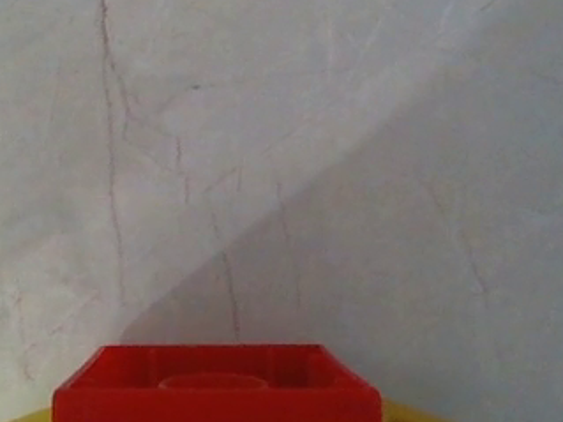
At what distance from the camera does the spot at pixel (445, 110) appear?
0.103 m
Give me the depth of the spot at pixel (295, 212).
0.100 m
Find the depth of the spot at pixel (553, 322).
0.102 m
Estimate the true distance between the spot at pixel (32, 327) and the spot at pixel (450, 283).
0.059 m
For this image, determine the depth of the spot at pixel (270, 251).
0.099 m
Checking: how far is the spot at pixel (373, 195) from my camera right now?
0.101 m
Need depth of the spot at pixel (32, 327) from the camera.
0.096 m
Depth of the spot at pixel (450, 283) from the viewer?
0.101 m
